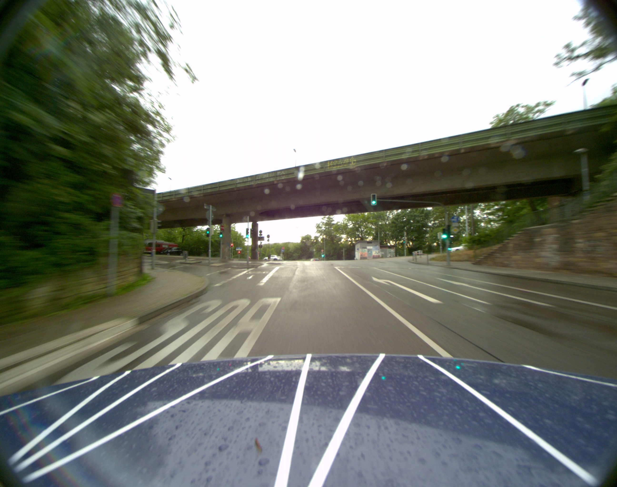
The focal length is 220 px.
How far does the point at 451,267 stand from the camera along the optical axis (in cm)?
1954

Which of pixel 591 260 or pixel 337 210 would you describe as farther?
pixel 337 210

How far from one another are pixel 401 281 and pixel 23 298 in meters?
11.8

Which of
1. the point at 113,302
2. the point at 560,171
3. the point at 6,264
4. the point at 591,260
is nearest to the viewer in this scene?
the point at 6,264

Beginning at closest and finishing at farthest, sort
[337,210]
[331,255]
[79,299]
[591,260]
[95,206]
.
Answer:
1. [79,299]
2. [95,206]
3. [591,260]
4. [337,210]
5. [331,255]

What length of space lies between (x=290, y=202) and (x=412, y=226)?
40242 mm

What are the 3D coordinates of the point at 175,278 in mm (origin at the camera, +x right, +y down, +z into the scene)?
(-6858, 1659, 11086)

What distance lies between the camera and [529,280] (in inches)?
440

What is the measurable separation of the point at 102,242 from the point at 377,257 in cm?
4823

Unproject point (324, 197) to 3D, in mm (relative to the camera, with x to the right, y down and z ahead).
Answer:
(1399, -4662, 21019)

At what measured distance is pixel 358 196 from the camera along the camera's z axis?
1963 cm

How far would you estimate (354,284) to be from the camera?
9.30 metres

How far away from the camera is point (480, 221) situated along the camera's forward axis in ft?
164

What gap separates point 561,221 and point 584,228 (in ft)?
3.83

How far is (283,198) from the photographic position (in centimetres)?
2290

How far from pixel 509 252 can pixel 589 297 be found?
765cm

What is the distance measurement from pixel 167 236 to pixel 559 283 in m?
57.9

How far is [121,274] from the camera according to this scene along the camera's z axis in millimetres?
6871

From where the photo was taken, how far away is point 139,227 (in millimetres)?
8538

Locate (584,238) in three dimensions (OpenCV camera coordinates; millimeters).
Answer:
(13377, -354, 10549)

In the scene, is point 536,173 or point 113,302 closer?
point 113,302

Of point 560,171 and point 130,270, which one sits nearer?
point 130,270

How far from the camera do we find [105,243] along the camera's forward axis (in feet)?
18.1
